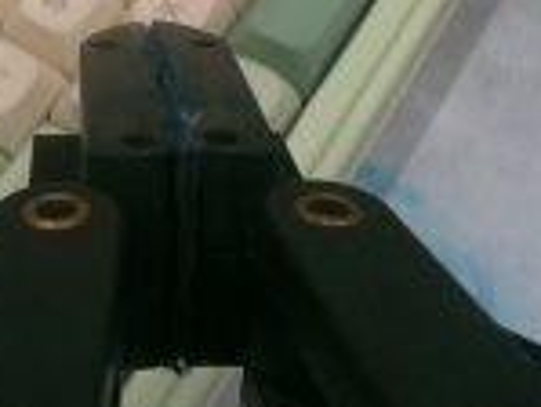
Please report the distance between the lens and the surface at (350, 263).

Approx. 74 mm.

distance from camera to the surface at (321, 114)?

Approx. 143 mm.

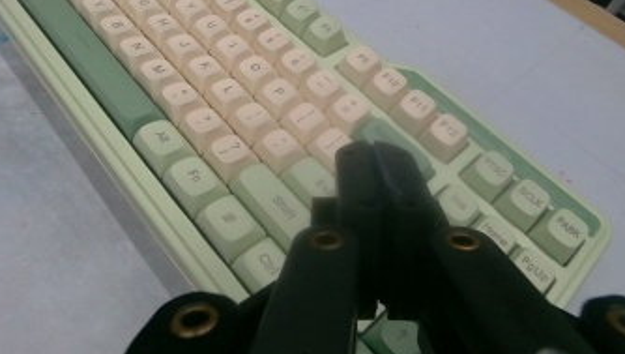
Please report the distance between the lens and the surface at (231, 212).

Approx. 155 mm.

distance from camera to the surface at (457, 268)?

Approx. 66 mm.

